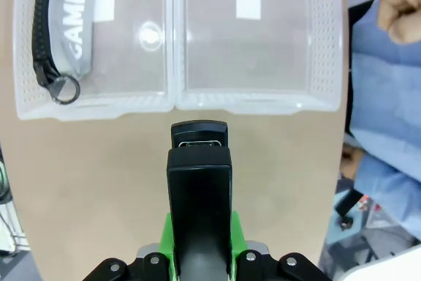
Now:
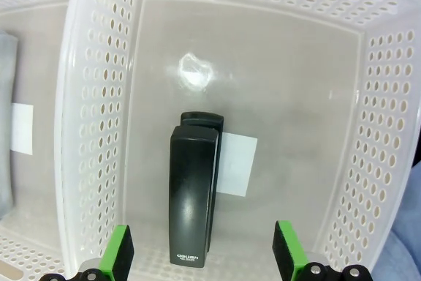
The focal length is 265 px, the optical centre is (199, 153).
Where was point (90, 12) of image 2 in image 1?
out of view
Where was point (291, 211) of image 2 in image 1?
[287, 26]
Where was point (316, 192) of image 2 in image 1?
[298, 15]
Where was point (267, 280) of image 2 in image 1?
[285, 79]
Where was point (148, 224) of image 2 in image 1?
[204, 46]
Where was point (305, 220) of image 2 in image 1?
[297, 32]
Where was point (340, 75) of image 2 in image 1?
out of view
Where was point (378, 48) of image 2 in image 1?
out of view
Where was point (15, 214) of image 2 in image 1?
[90, 75]
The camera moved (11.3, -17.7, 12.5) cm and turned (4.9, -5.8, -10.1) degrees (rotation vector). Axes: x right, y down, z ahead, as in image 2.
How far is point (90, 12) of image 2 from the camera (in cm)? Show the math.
Same point in image 1: out of view, so can't triangulate
Depth by eye ~ 13.3 cm
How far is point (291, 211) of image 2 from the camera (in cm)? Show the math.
Same point in image 1: (287, 26)
Lens distortion: too large to triangulate
Depth by eye ~ 21.5 cm
